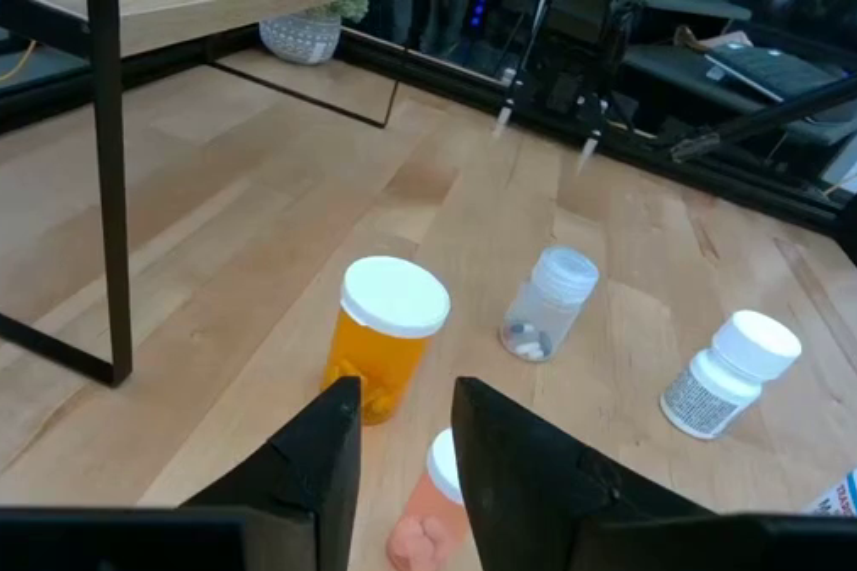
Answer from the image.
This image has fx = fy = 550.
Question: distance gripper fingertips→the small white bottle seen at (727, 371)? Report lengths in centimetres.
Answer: 25.1 centimetres

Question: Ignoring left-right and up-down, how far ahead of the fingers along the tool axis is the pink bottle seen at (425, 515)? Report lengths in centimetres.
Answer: 5.6 centimetres

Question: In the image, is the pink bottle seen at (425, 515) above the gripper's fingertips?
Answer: no

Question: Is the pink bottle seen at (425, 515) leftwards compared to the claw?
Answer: no

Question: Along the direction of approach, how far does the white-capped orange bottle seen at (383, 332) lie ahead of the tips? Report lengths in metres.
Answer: 0.105 metres

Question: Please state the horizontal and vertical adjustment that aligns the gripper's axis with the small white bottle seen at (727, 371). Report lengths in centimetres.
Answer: 18.1 centimetres right, 7.1 centimetres down

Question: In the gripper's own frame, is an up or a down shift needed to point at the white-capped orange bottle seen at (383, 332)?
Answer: down

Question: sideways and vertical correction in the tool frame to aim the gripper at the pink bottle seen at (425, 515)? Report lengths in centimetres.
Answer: 1.3 centimetres right, 7.5 centimetres down

